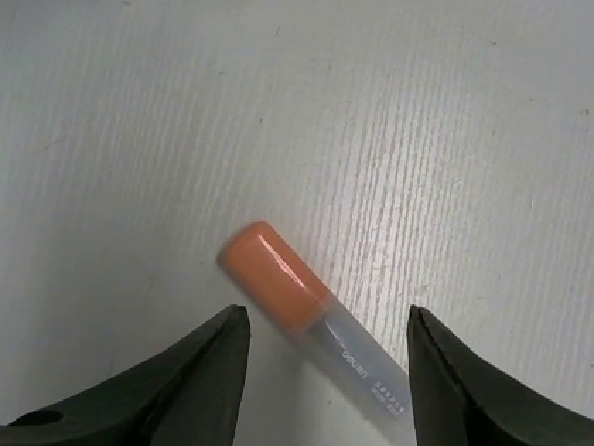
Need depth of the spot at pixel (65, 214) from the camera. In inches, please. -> 9.2
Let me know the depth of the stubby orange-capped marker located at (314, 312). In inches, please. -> 8.7
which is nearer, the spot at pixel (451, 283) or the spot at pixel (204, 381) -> spot at pixel (204, 381)
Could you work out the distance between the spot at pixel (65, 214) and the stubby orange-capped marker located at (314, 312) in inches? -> 4.2
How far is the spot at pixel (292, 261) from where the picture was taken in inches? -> 8.8
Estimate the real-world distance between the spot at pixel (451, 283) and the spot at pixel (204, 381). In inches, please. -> 6.2
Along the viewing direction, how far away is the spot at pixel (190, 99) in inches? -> 9.4
